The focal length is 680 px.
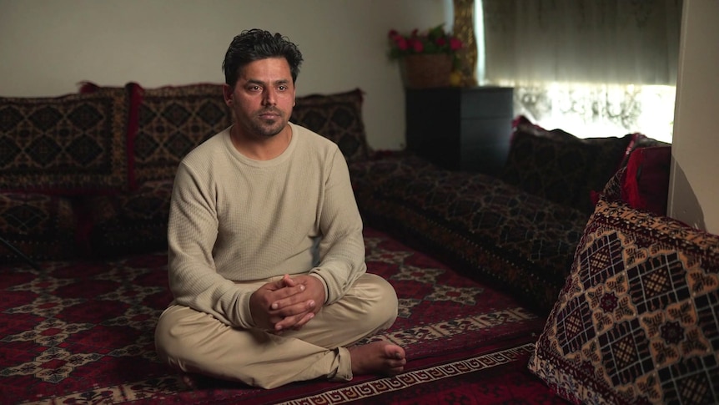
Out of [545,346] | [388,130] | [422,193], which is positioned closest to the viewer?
[545,346]

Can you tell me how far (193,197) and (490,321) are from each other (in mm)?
1160

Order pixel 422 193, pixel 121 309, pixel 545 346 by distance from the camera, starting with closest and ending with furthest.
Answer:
pixel 545 346 → pixel 121 309 → pixel 422 193

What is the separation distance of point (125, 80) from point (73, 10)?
476 millimetres

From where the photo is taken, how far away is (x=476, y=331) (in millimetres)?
2373

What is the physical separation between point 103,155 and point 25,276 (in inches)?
34.1

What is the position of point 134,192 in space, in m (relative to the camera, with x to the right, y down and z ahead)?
(-1.17, -0.05, 3.54)

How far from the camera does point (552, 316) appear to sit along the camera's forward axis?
1.96m

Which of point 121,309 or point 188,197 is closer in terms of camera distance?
point 188,197

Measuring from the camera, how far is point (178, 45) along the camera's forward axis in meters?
4.18

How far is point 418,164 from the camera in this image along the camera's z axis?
4066 millimetres

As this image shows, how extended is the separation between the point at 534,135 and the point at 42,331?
266cm

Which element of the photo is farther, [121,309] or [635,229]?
[121,309]

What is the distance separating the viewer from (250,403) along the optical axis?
187 centimetres

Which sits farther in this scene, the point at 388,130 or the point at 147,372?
the point at 388,130

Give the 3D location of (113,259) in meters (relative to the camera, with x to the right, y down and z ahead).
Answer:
(-1.22, 0.28, 3.36)

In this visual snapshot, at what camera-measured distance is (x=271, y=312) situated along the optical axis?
1.80 m

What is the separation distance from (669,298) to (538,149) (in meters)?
2.16

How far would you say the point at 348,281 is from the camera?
204cm

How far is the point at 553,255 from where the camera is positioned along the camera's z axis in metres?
2.60

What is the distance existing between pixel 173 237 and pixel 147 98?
2.22 meters

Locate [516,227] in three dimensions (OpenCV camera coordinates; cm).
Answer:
(66, 11, 288)

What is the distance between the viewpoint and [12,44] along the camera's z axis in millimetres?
3844
